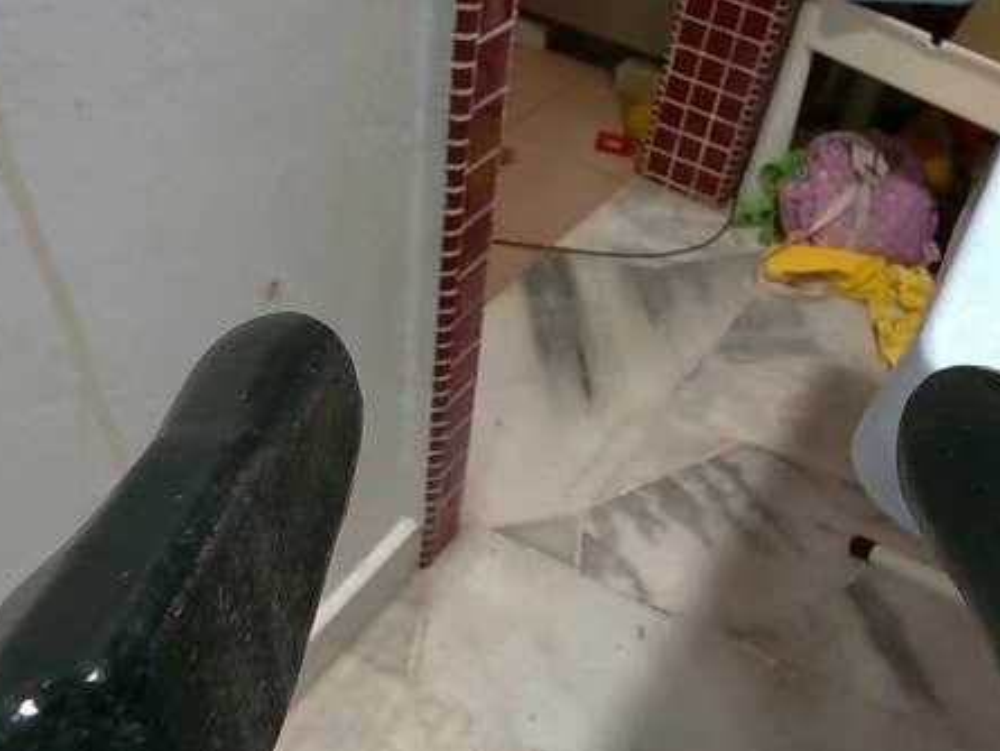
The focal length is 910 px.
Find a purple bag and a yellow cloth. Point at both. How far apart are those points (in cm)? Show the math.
Purple bag: pixel (857, 198), depth ≈ 146.0 cm
Yellow cloth: pixel (893, 292), depth ≈ 146.2 cm
Gap in the image plane ≈ 16.2 cm
Depth gap = 146.2 - 146.0 = 0.2 cm
Total distance = √(gap in the image plane² + depth gap²) = √(16.2² + 0.2²) = 16.2 cm
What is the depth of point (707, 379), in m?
1.274
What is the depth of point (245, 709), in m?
0.070
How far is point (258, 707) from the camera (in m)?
0.073
